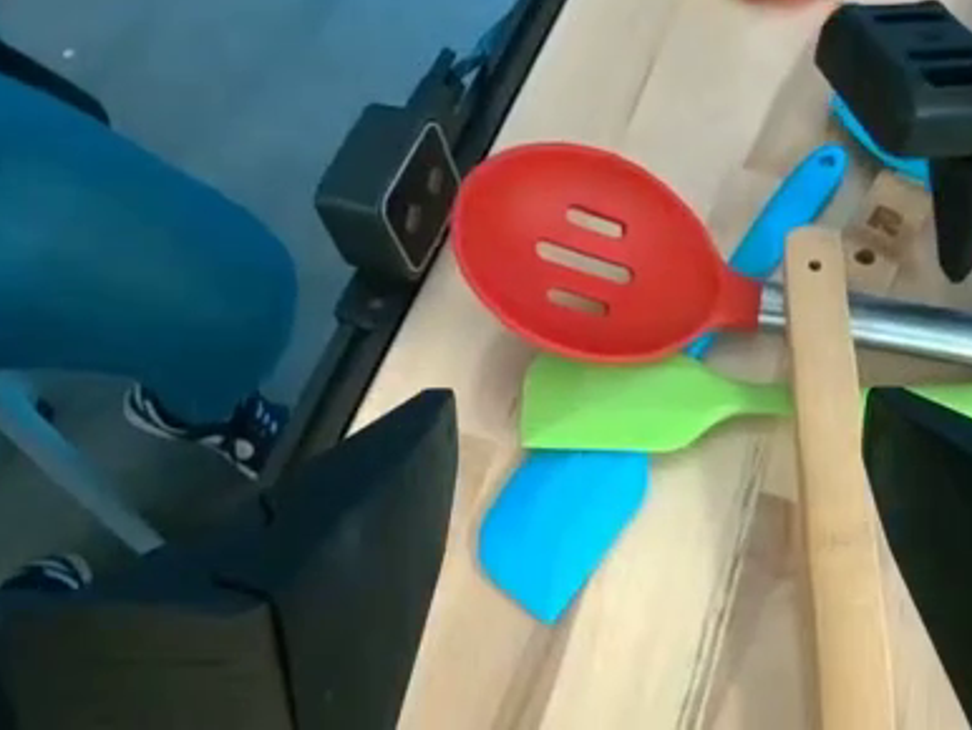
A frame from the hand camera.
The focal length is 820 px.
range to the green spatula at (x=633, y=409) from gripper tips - 16.6 cm
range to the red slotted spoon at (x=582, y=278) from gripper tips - 17.4 cm
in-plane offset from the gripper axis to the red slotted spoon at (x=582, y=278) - 1.6 cm to the left / 4.4 cm down
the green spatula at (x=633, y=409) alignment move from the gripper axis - 0.2 cm to the right / 8.2 cm down
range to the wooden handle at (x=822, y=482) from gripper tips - 16.0 cm
